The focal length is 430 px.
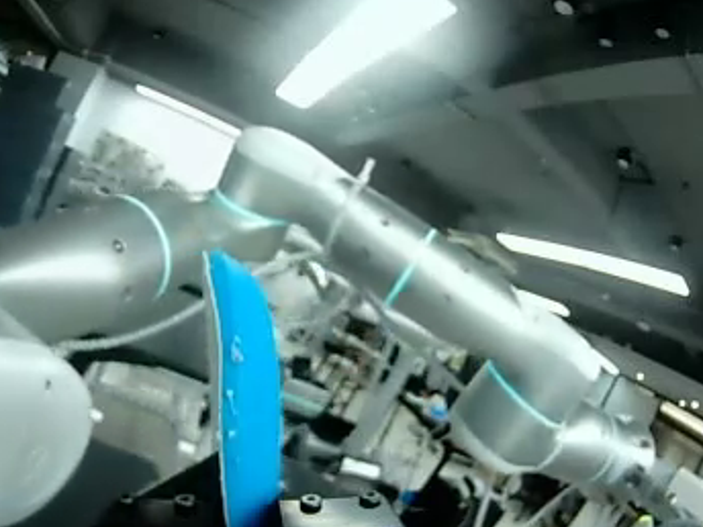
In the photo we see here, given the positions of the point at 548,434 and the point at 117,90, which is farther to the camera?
the point at 117,90

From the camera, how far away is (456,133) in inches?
151.19

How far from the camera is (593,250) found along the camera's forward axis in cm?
445.1

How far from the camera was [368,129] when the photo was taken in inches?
168.83

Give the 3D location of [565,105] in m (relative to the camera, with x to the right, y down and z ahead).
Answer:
(1.691, -1.206, 2.873)

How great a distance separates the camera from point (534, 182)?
156.18 inches

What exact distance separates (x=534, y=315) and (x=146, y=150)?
490.7 cm

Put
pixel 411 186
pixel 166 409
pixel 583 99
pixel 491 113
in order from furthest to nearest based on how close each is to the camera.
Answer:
pixel 411 186 → pixel 491 113 → pixel 583 99 → pixel 166 409

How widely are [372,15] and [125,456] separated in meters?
2.149

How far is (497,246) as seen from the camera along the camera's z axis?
554.9 centimetres

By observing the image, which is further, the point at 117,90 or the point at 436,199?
the point at 436,199

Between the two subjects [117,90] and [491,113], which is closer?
[491,113]

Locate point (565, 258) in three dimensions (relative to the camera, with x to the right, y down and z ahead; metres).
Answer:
(2.530, -0.111, 4.641)

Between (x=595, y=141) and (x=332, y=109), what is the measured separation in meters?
2.847

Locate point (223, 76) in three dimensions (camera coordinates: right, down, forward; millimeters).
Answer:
(-1359, -2197, 4528)

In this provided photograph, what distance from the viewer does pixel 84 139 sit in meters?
4.216

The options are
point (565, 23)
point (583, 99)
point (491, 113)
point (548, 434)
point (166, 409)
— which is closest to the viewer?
point (548, 434)

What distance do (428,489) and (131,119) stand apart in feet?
15.643

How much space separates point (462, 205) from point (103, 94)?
15.475 feet

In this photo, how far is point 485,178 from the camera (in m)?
4.493

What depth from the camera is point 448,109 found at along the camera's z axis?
130.67 inches

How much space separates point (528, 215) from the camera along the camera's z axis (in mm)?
4816

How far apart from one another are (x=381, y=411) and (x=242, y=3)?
318.4 cm
